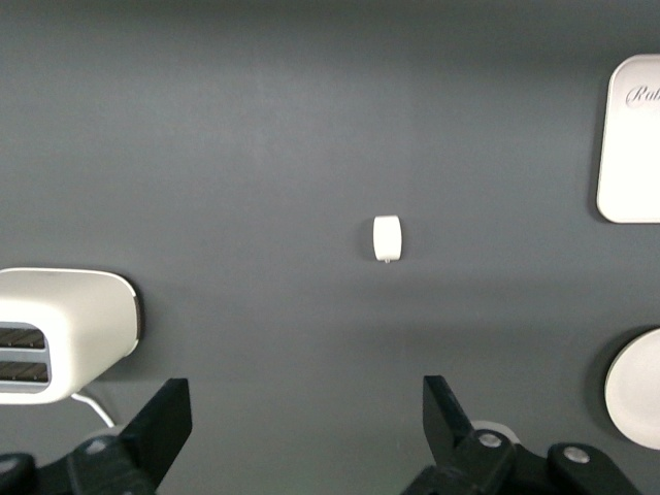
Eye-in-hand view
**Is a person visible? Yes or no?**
no

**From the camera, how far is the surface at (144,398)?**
~0.643 metres

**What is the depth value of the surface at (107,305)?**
~0.539 metres

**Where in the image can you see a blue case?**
No blue case in view, so I can't say.

